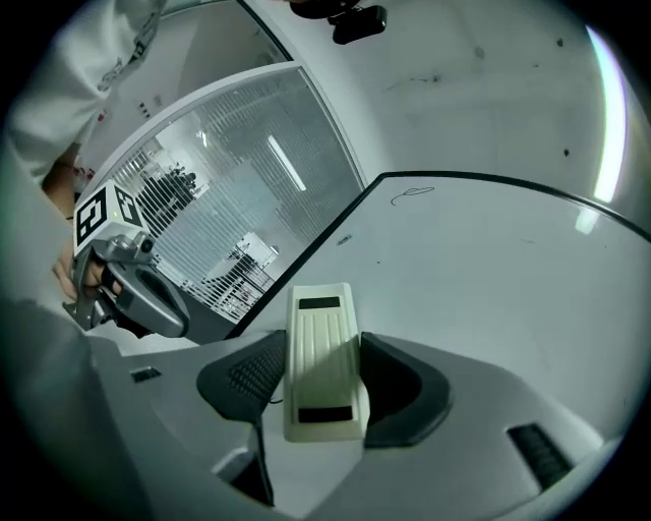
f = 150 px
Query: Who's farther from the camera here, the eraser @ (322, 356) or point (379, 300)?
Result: Point (379, 300).
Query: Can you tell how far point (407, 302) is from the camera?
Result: Approximately 12.0 centimetres.
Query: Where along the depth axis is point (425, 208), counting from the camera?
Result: Approximately 18.5 centimetres.
